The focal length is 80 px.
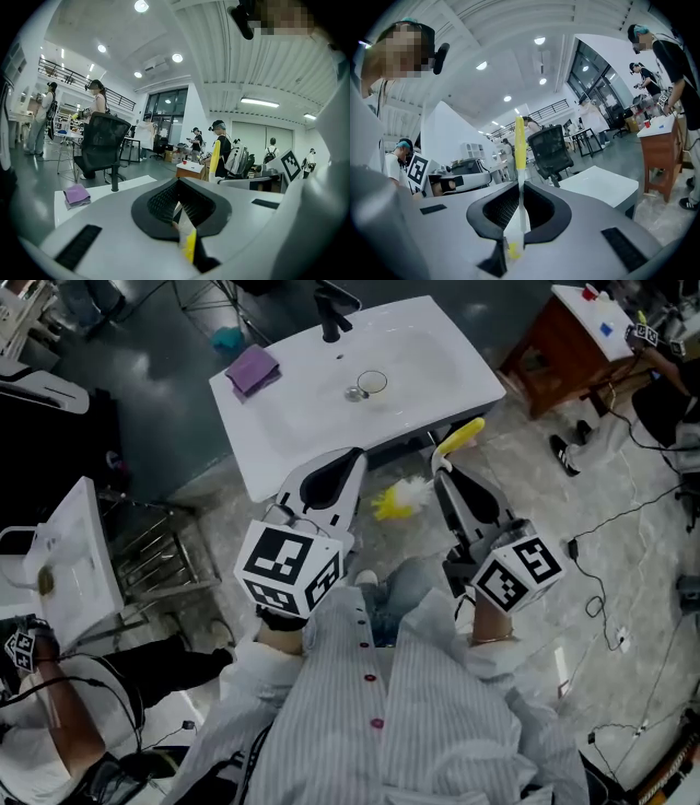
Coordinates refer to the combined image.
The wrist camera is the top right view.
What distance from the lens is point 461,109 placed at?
190.37 inches

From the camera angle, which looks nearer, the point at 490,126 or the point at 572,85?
the point at 572,85

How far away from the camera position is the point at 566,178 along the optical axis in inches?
58.57

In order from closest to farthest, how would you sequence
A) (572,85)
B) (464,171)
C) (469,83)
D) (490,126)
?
(464,171)
(469,83)
(572,85)
(490,126)

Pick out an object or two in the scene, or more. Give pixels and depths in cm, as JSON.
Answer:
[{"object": "brush", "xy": [520, 142], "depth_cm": 11.4}]

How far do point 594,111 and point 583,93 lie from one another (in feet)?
11.351

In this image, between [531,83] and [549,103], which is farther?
[549,103]

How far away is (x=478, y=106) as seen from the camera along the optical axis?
17.661ft

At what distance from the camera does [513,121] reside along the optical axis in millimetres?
6938

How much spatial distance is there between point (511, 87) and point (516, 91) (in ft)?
1.798

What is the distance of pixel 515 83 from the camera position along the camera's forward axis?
4981mm

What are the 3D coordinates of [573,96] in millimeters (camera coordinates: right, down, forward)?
(3565, -3127, 4953)

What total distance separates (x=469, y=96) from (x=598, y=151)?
6.871 meters

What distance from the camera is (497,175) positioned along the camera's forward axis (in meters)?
3.207

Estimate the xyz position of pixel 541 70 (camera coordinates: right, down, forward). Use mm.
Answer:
(1054, -4113, 3978)

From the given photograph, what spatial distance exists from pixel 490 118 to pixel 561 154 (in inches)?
262.53

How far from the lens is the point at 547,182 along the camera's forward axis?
5.492 feet

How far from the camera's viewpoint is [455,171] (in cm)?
110.1
